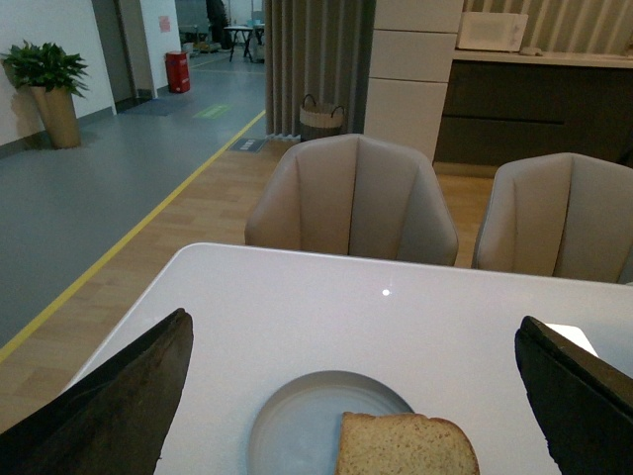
The approach depth from the fingertips to the bread is about 17.3 centimetres.
To line the gripper up with the bread, it should move 8.6 centimetres right and 32.0 centimetres down.
The gripper's remaining advance to be level with the plate near (295,430) is 20.8 centimetres.
The left/right displacement of the plate near (295,430) relative to the tool tip is 3.3 centimetres left.
